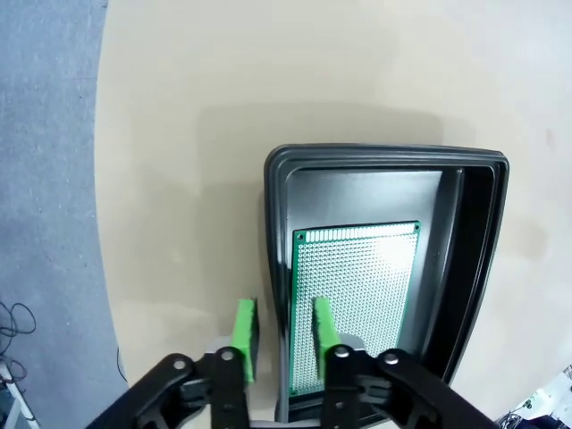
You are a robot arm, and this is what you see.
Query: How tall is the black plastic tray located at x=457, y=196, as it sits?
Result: ~3.7 cm
